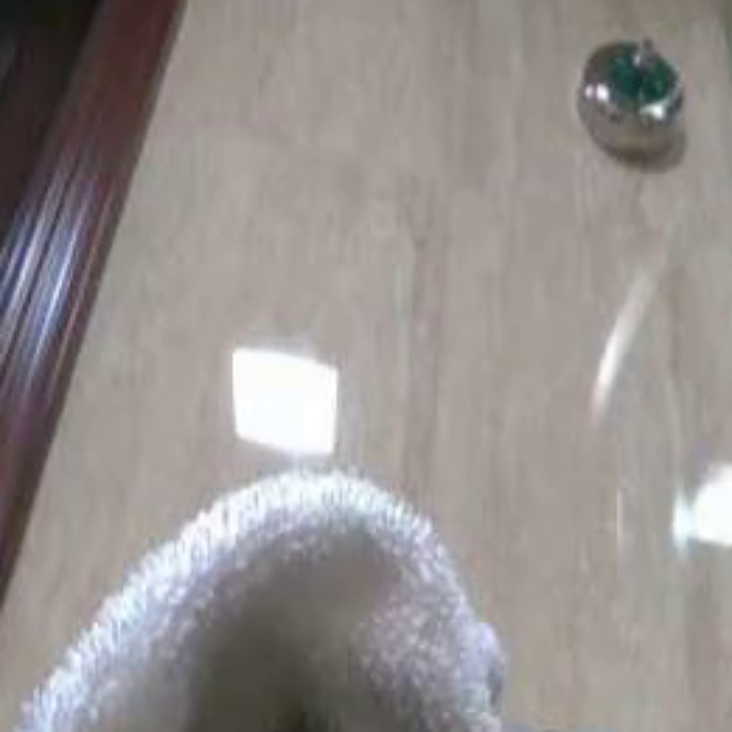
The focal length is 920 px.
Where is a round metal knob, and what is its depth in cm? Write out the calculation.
Position in the image: (632, 99)
Edge pixels: (576, 103), (682, 103)
Size in pixels = 682 - 576 = 106 px
Actual size ≈ 9.4 cm
Distance = focal length × actual size / size in pixels = 920 × 9.4 / 106 = 81.6 cm
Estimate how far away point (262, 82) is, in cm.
80.8
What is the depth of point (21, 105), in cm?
91.1
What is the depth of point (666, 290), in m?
0.738
